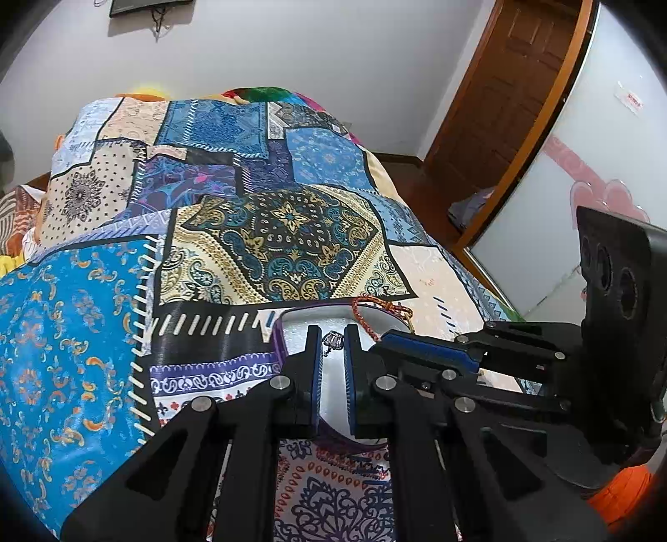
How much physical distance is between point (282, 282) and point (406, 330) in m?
0.105

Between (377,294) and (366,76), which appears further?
(366,76)

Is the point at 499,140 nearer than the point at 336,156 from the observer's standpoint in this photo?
No

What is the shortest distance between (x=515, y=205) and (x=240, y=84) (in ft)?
4.761

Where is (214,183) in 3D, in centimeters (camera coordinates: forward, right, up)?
(28.0, -14.7, 10.6)

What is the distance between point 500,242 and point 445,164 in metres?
1.028

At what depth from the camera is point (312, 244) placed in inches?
9.19

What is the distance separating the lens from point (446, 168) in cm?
178.5

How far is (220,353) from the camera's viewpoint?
0.153m

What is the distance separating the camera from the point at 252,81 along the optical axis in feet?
3.286

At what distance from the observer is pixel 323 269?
23.4 centimetres

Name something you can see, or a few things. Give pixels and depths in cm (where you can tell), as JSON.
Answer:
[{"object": "bedspread", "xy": [275, 234], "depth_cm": 21.5}, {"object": "bracelet", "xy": [362, 316]}, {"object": "small silver jewel", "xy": [332, 340], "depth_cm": 15.9}, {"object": "wooden door", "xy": [500, 104], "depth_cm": 122.0}, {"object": "round box", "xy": [279, 334], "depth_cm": 14.1}]

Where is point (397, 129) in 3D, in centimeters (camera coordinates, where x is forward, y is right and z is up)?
(173.2, 49.1, 108.2)

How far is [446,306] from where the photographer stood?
10.23 inches

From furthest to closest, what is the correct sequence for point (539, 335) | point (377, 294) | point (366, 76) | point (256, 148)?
point (366, 76) → point (256, 148) → point (377, 294) → point (539, 335)

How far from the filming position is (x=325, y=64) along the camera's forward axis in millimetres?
1093

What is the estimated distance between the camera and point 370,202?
1.078 feet

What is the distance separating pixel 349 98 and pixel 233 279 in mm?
1596
